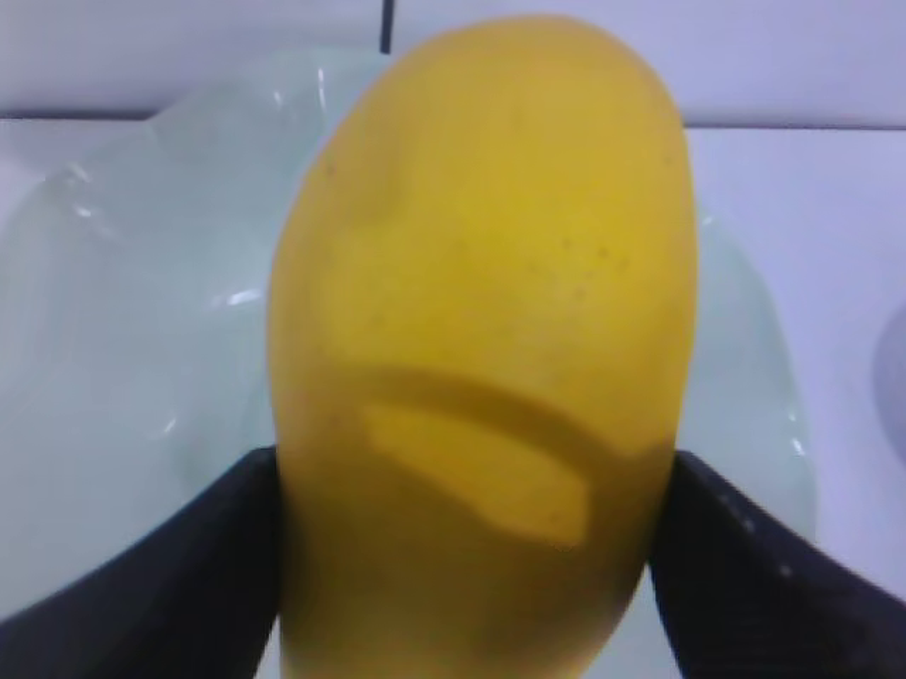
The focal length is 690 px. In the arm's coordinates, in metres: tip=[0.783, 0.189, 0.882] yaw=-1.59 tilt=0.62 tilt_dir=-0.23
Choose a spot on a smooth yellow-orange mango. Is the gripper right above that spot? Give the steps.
Smooth yellow-orange mango: pixel (474, 338)
Spot straight below the gripper: (466, 497)
Offset right in the image ≈ -0.006 m
Offset up in the image ≈ 0.019 m
Image right, in the arm's axes = (cos(yaw), sin(yaw)) = (cos(-1.59), sin(-1.59)) = (-0.019, -1.000)
Image up, in the arm's axes = (-sin(yaw), cos(yaw)) = (1.000, -0.019)
Move = offset right * image right + offset up * image up = -0.006 * (-0.019, -1.000) + 0.019 * (1.000, -0.019) = (0.019, 0.006) m
Goal = tip + move = (0.783, 0.189) + (0.019, 0.006) = (0.802, 0.195) m
Distance to move = sqrt(0.019^2 + 0.006^2) = 0.01992 m
Lined up (within 0.02 m)? 0.01992 < 0.02, so yes
